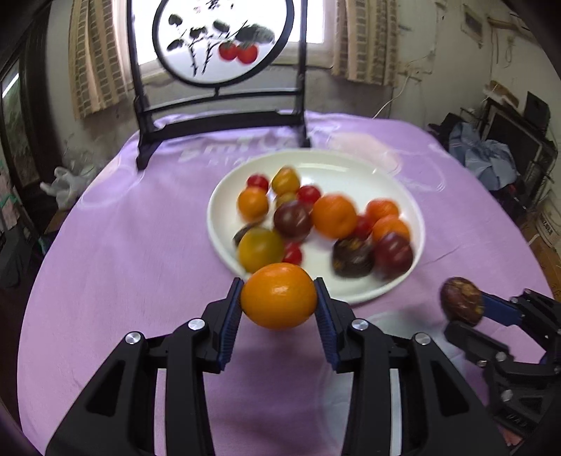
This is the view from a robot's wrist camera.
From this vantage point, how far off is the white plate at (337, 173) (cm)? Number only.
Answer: 31.6
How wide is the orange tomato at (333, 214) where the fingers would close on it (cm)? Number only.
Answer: 4.3
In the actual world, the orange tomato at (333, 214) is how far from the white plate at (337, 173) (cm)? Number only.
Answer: 15.4
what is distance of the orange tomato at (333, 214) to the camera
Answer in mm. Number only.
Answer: 188
